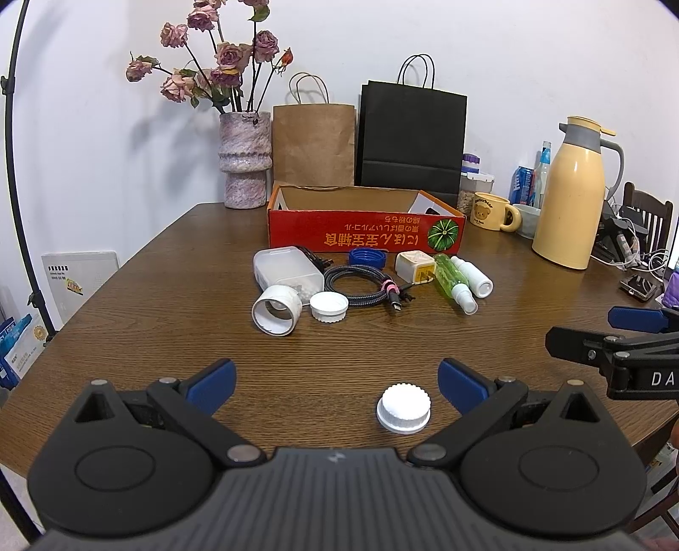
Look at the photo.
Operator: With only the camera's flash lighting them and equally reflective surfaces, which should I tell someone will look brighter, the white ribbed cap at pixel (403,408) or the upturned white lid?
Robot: the white ribbed cap
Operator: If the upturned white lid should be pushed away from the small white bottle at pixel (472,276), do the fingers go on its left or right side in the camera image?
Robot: right
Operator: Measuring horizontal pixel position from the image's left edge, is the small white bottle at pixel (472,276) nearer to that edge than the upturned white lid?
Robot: no
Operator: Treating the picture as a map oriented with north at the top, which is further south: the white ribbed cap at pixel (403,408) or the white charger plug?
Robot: the white ribbed cap
